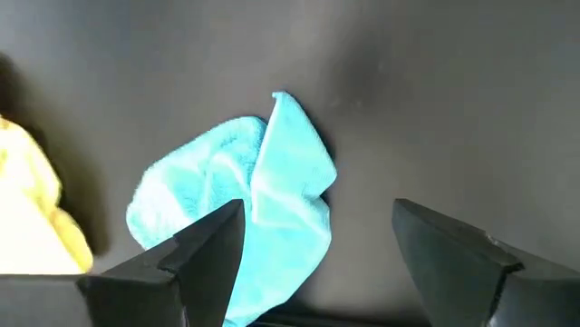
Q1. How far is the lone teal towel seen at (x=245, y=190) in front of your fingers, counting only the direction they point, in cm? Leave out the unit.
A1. 12.1

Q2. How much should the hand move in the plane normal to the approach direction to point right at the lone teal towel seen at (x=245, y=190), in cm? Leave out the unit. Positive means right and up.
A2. (-4.9, -4.4)

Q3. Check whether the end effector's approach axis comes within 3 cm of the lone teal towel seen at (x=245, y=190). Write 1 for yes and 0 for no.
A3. 0

